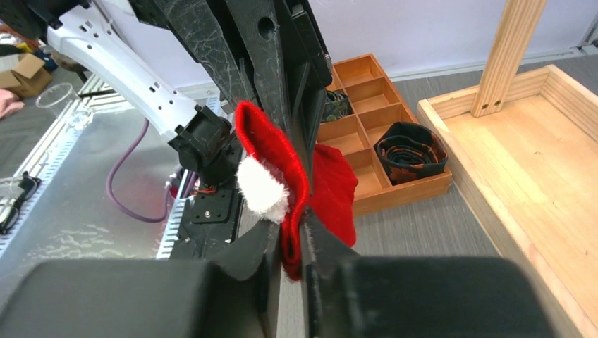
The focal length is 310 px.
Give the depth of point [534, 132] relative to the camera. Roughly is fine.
0.49 m
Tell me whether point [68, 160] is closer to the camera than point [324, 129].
no
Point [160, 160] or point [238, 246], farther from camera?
point [160, 160]
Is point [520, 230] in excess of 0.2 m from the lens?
yes
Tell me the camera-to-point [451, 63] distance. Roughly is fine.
0.71 m
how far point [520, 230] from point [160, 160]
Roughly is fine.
0.63 m
